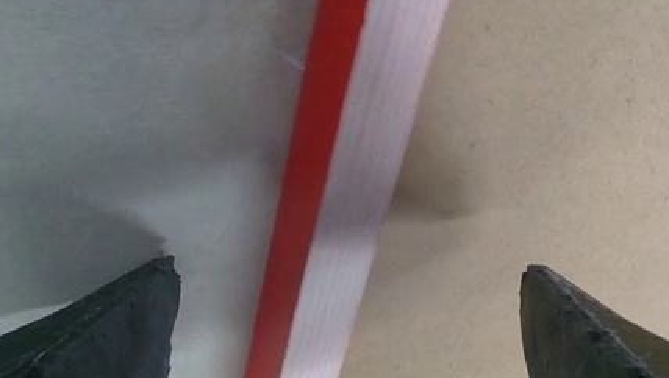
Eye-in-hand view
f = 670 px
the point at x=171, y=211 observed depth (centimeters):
14
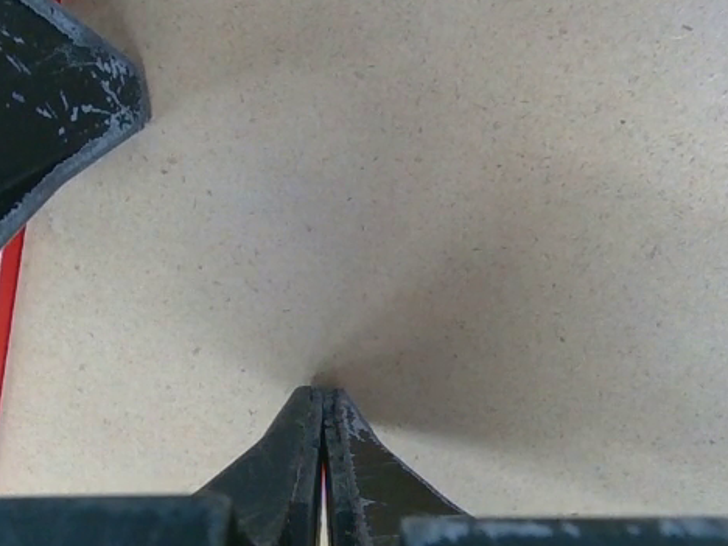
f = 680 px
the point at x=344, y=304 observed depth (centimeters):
14
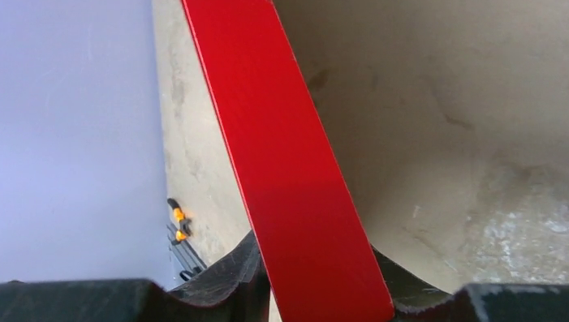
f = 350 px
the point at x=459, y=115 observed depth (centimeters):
18
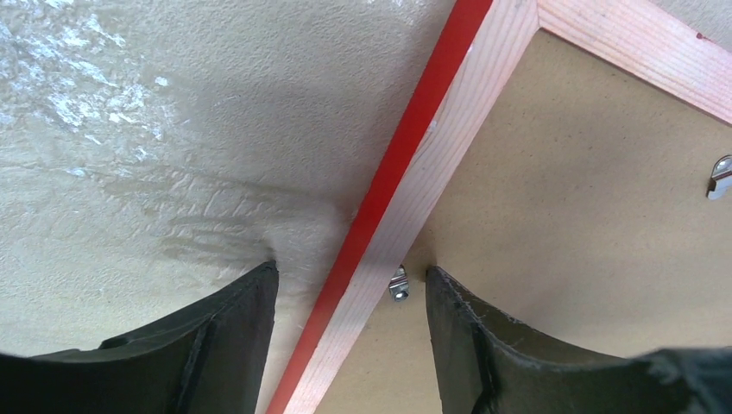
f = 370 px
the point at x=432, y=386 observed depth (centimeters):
21
